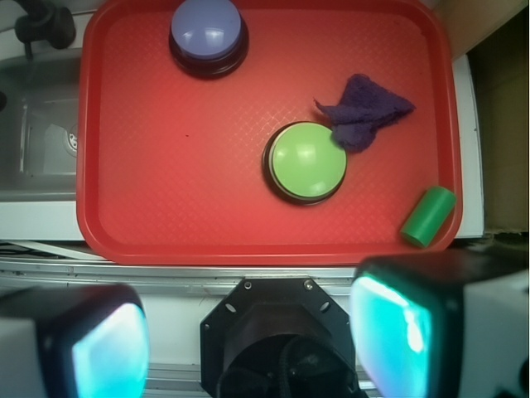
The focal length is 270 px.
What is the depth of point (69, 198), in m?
0.287
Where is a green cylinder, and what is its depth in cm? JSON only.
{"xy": [435, 206], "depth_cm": 27.3}
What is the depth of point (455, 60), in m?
0.305
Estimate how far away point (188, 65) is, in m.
0.285
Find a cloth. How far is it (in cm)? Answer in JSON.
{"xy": [367, 108], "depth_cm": 27.8}
